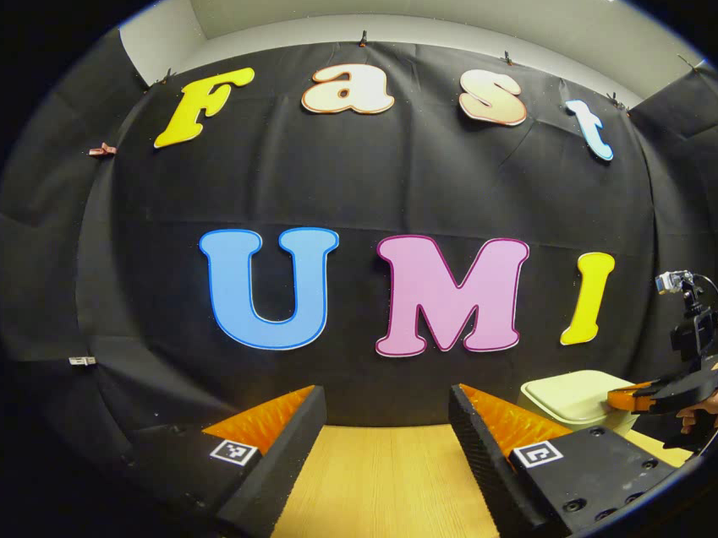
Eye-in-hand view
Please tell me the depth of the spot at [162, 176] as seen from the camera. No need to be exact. 58 cm
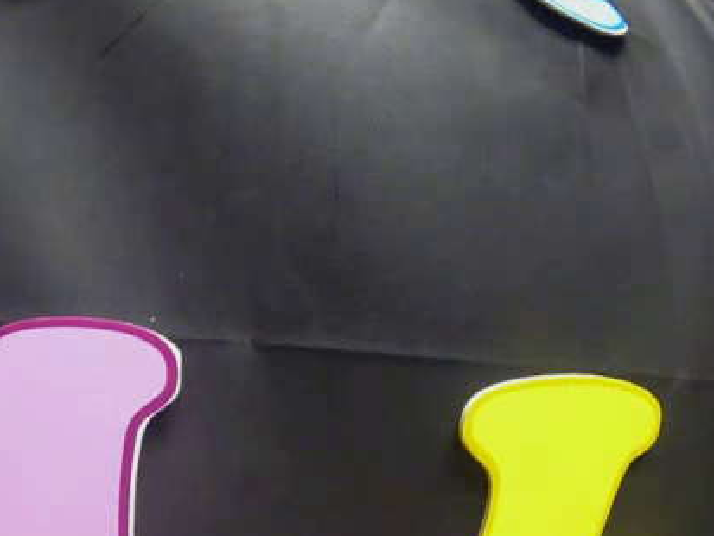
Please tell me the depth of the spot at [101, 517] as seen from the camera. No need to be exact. 25 cm
